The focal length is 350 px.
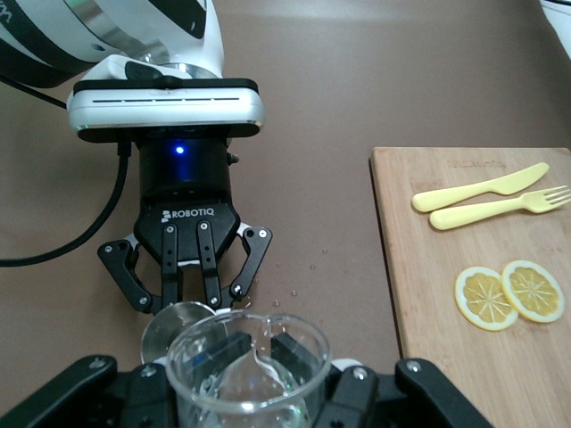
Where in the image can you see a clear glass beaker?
[248,373]

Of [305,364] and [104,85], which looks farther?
[104,85]

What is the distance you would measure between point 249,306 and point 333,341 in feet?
0.279

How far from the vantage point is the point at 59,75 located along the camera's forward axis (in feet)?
0.921

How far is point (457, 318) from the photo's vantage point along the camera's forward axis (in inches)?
12.20

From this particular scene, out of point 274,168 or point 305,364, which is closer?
point 305,364

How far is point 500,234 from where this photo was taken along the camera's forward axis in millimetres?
353

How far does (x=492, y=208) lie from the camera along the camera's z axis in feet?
1.175

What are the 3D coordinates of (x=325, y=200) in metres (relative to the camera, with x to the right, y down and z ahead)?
(0.042, -0.018, 0.393)

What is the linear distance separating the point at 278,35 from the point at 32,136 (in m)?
0.379

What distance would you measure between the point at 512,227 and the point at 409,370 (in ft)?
1.067

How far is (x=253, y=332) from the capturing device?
0.137 meters

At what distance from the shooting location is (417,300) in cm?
31.8

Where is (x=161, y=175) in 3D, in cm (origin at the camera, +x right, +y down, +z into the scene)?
(-9.1, -2.9, 24.8)

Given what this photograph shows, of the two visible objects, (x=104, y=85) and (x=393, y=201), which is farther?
(x=393, y=201)

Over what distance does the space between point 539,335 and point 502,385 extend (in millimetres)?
60

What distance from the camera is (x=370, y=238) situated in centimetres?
36.9

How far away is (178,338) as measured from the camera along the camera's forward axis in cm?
11.8
